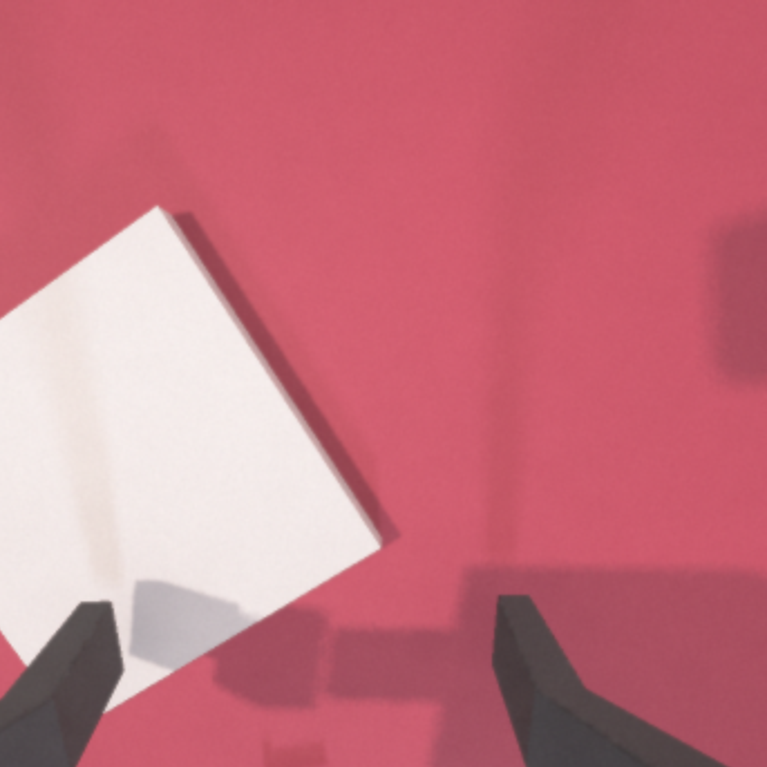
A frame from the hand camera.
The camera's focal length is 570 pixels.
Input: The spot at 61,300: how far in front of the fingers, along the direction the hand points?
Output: I'd say 2.5 centimetres.
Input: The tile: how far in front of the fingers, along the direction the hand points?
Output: I'd say 1.7 centimetres.
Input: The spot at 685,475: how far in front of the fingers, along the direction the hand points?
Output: I'd say 1.5 centimetres.
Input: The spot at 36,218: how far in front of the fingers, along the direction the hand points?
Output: I'd say 3.7 centimetres.
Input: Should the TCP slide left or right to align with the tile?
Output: Pretty sure it's left.
